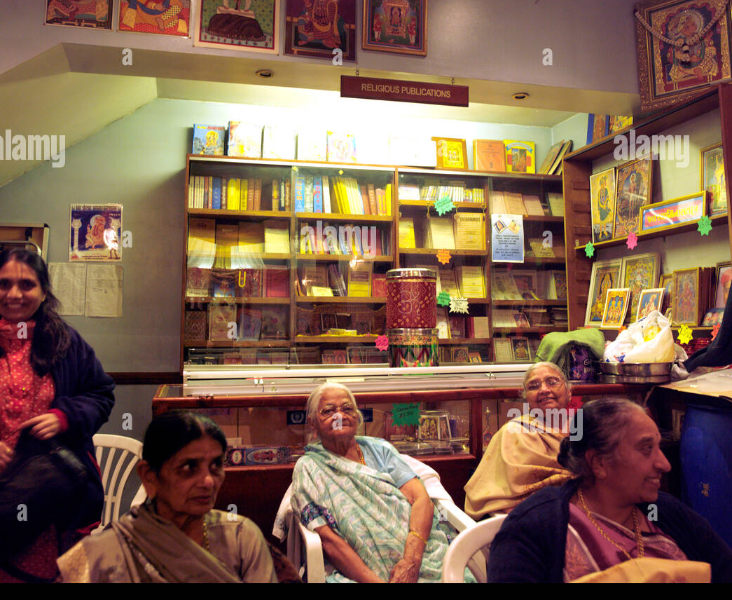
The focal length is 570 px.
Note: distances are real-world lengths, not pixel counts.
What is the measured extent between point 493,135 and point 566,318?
148cm

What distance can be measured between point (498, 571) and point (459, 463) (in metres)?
0.74

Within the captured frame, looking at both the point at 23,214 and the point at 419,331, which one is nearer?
the point at 23,214

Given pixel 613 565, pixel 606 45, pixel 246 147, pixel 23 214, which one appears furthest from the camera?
pixel 246 147

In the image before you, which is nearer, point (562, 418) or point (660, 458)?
point (660, 458)

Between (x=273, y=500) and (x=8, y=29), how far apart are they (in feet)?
6.34

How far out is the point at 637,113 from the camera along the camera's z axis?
9.85ft

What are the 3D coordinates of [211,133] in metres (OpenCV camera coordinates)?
(-1.04, -1.11, 3.69)

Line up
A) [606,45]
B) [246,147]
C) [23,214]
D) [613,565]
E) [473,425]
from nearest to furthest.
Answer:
1. [613,565]
2. [23,214]
3. [473,425]
4. [606,45]
5. [246,147]

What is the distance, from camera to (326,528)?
64.5 inches

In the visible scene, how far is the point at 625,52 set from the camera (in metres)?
2.80

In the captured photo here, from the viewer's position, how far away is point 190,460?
1104 mm

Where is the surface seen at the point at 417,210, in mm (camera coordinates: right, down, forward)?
(368, -652, 4110)

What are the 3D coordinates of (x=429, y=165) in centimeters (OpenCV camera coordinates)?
(46, -98, 407)

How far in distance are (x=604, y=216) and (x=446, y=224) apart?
1.06 meters

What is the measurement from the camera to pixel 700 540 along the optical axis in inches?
53.0

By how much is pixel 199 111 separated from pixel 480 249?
2.19 meters

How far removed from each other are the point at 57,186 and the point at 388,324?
139cm

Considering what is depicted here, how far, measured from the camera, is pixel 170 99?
3.52 meters

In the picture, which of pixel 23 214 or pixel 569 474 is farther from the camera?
pixel 23 214

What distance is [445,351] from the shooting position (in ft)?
13.0

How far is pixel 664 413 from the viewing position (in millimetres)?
2172

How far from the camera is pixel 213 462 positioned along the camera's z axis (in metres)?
1.14
